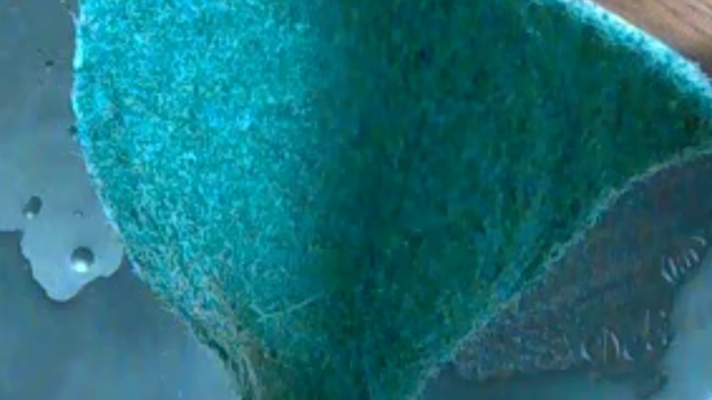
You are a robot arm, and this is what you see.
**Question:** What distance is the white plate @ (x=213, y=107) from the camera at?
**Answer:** Can't see any white plate

**Question:** In this picture, how far from the camera is the green sponge @ (x=345, y=164)?
**Answer:** 7.3cm

**Question:** How far from the camera would you say the spot at pixel (x=303, y=308) is?
**Answer:** 7.4cm

**Question:** What's the depth of the spot at pixel (x=386, y=361) in this frame?
**Answer:** 7.5cm

